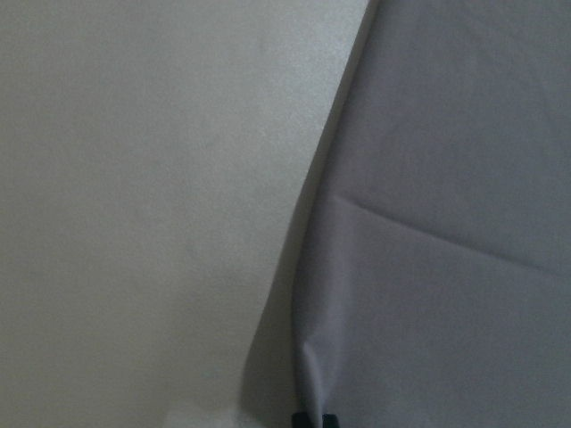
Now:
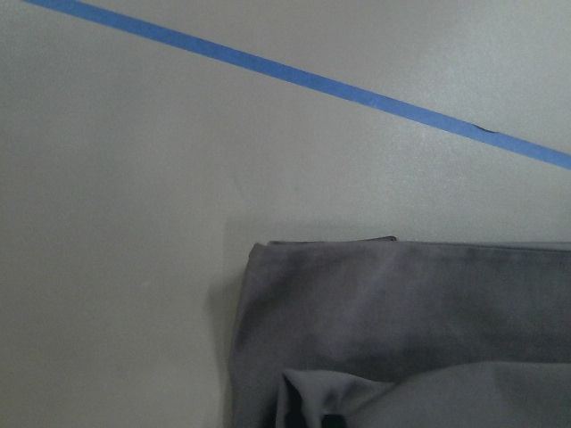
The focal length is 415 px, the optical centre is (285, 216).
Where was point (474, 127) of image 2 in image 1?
out of view
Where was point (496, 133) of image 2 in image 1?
out of view
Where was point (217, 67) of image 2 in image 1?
out of view
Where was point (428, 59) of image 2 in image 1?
out of view
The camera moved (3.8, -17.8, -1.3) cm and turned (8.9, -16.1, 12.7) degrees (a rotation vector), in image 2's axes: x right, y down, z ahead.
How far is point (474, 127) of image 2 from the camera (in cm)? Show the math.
In image 1: out of view, so can't triangulate
Estimated depth ≈ 25.7 cm
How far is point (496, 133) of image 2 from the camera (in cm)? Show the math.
In image 1: out of view, so can't triangulate
Estimated depth ≈ 25.8 cm
